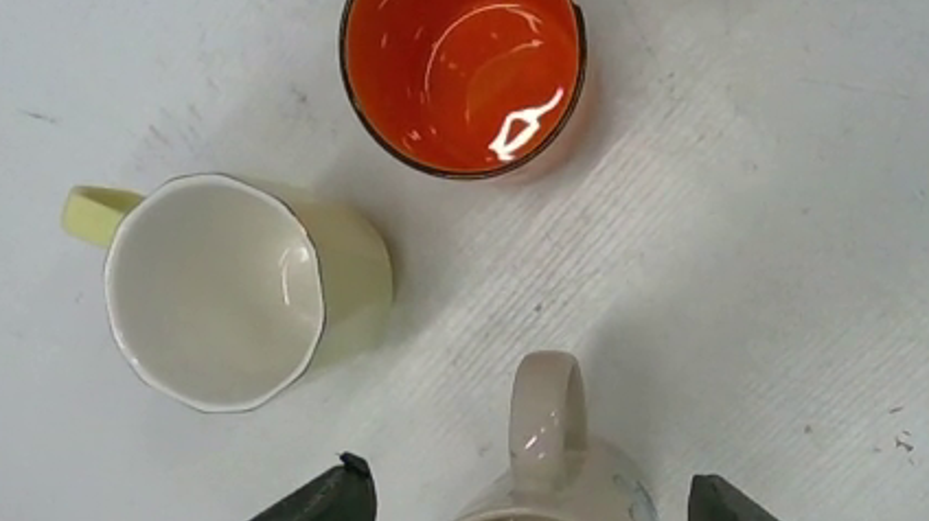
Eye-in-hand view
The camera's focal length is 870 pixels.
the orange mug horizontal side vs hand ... Left
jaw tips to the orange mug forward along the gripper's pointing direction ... 271 millimeters
